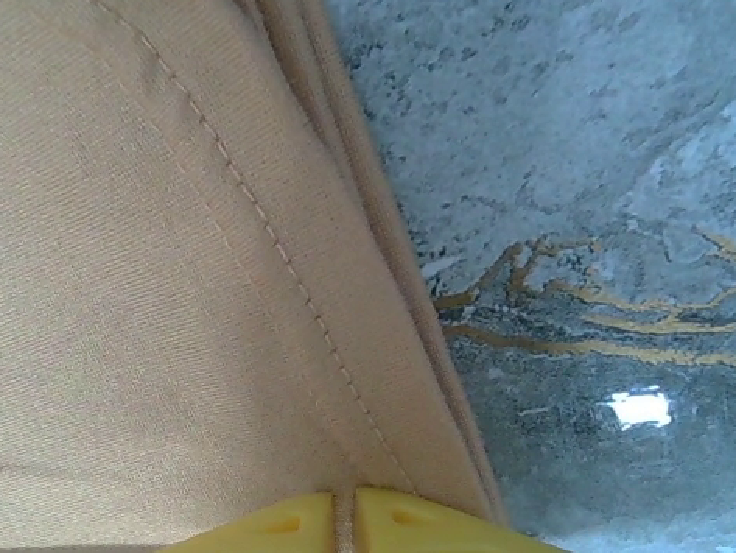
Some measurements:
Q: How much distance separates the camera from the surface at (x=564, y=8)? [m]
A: 0.070
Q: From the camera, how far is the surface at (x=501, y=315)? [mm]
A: 82
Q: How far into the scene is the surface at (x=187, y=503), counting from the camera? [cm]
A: 9.6
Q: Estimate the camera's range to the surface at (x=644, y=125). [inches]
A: 2.9
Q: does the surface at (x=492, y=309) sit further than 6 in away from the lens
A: nope
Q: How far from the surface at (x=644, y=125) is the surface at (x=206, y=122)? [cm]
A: 5.2
